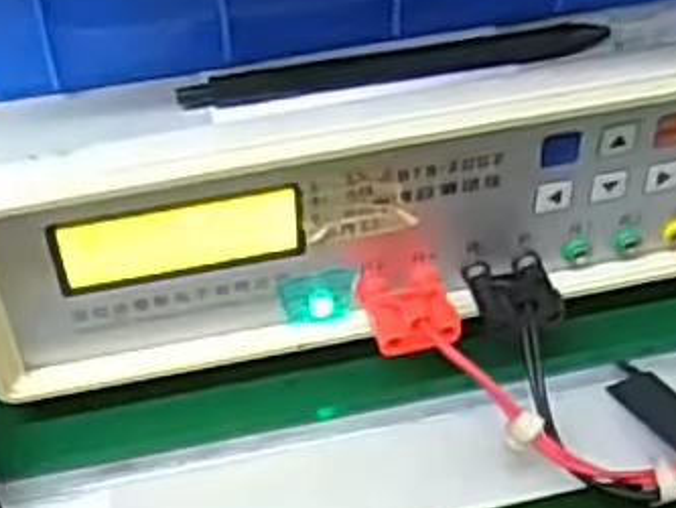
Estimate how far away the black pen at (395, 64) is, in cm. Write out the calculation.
Edges: (176, 98), (611, 33)
True size across the line of sight ~ 14.2 cm
Apparent size = sqrt((611 - 176)**2 + (98 - 33)**2) = 440 px
Focal length ~ 1170 px
Depth = focal length * true size / apparent size = 1170 * 14.2 / 440 = 37.8 cm
